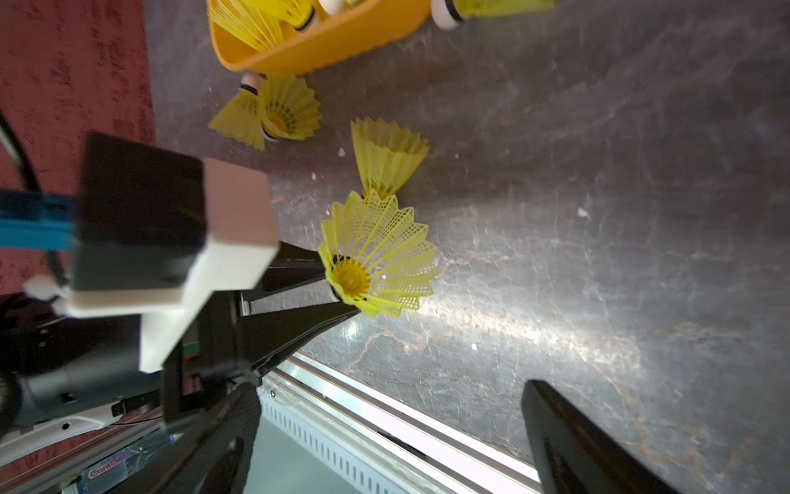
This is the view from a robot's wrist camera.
* **the corner shuttlecock at column 382, row 177 approach-axis distance ahead of gripper:** 6.1 in
* **hand lateral shift for the corner shuttlecock at column 382, row 177:** 0.3 in left
* **Wrist image vertical direction from the gripper's centerline for the corner shuttlecock at column 382, row 177:** up
